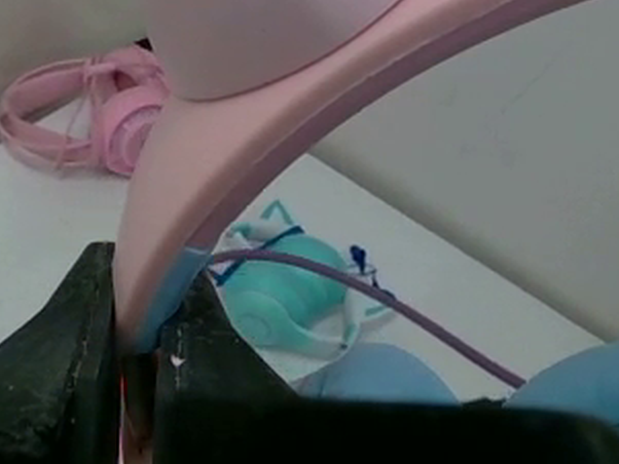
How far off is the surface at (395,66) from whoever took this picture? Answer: ~0.088 m
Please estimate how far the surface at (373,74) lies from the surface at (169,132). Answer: ~0.032 m
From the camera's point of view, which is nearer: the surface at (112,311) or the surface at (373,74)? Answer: The surface at (373,74)
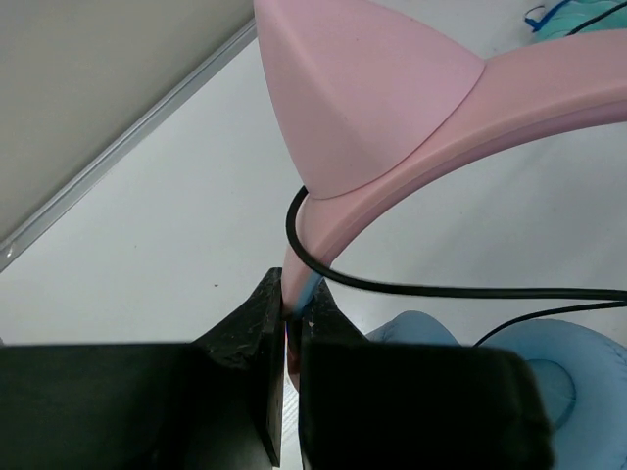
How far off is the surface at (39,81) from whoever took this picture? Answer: ~0.481 m
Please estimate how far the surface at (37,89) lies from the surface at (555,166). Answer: ~0.668 m
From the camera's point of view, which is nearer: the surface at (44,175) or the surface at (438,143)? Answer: The surface at (438,143)
